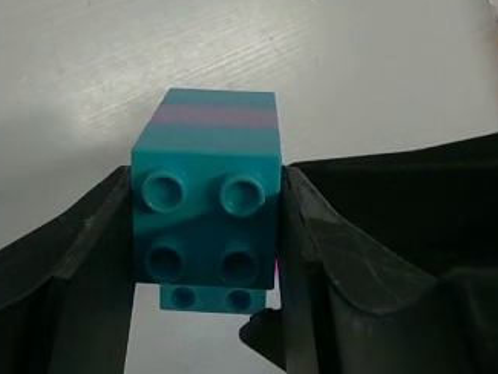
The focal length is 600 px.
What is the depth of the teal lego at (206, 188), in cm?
12.4
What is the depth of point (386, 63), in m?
0.491
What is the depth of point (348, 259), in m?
0.087
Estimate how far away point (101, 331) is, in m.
0.102
